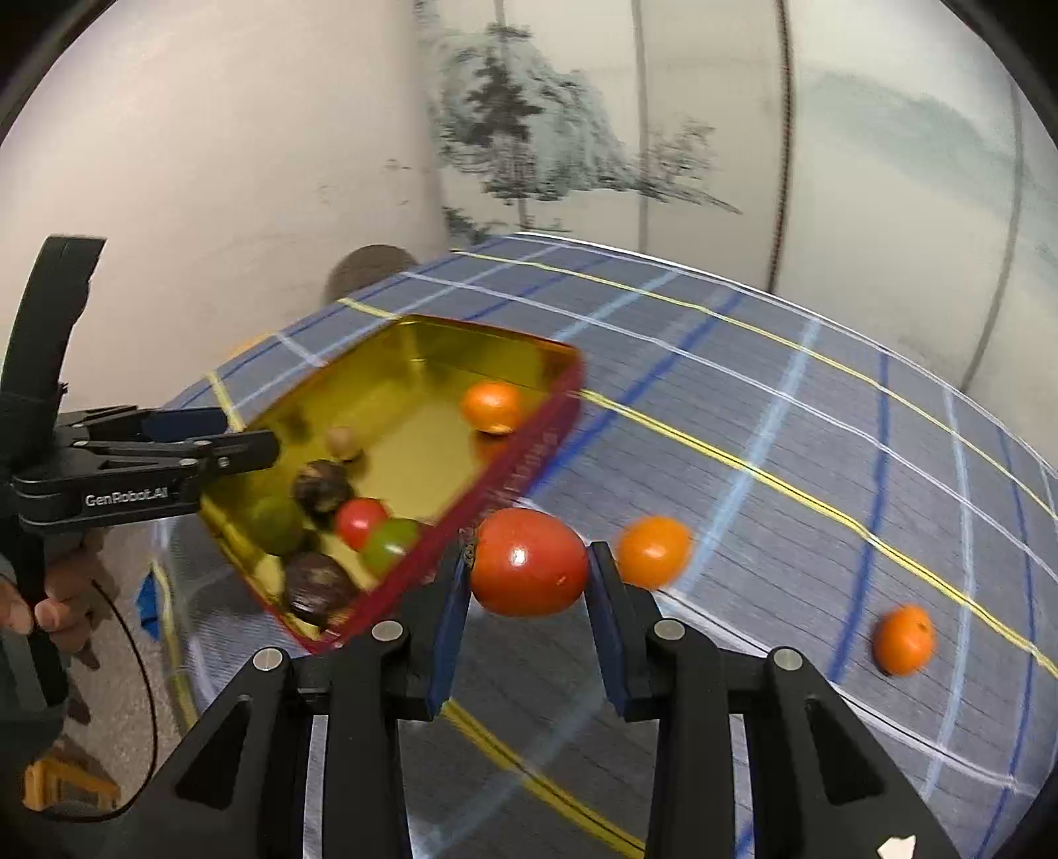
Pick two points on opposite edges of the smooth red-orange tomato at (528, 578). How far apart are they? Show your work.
Physical span ≈ 2.9 cm
Edge pixels: (524, 617), (537, 511)
Apparent span = √((537 - 524)² + (617 - 511)²) = 107 px
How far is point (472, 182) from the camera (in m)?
1.368
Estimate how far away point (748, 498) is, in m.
0.223
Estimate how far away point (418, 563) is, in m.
0.165
